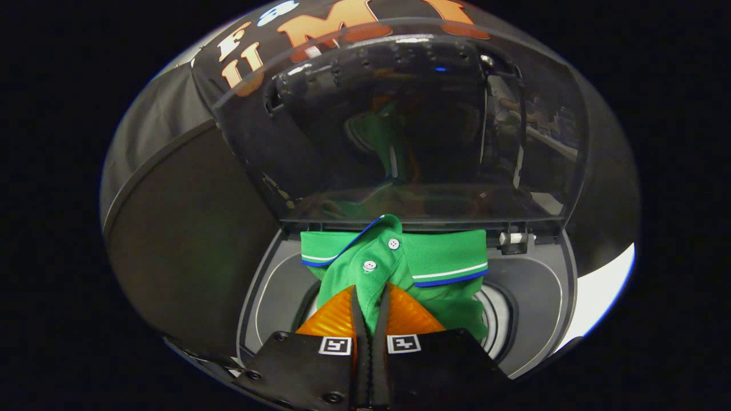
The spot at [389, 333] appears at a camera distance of 8 cm.
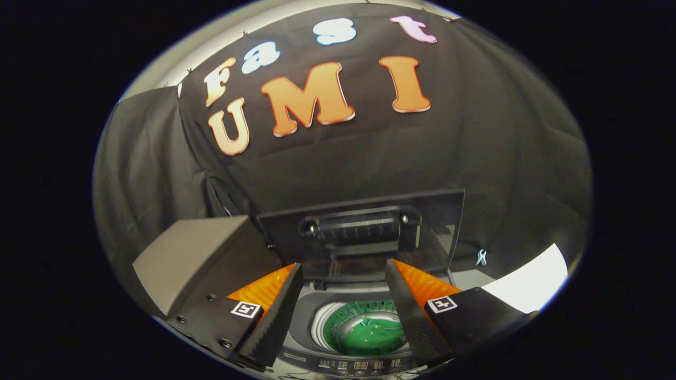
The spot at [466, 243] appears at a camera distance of 83 cm.
